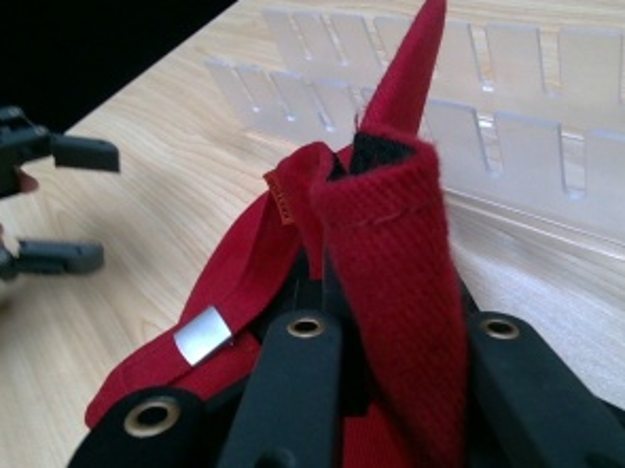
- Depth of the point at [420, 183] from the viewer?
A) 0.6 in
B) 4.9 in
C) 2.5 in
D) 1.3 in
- C) 2.5 in
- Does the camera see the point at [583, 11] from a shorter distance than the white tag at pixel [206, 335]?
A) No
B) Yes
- A) No
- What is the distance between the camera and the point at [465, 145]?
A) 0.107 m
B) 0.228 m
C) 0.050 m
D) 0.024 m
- B) 0.228 m
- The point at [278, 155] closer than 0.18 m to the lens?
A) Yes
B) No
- B) No
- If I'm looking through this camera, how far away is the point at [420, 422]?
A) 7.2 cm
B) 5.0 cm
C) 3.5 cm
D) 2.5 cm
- A) 7.2 cm
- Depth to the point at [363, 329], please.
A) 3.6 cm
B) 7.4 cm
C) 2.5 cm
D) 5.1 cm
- B) 7.4 cm
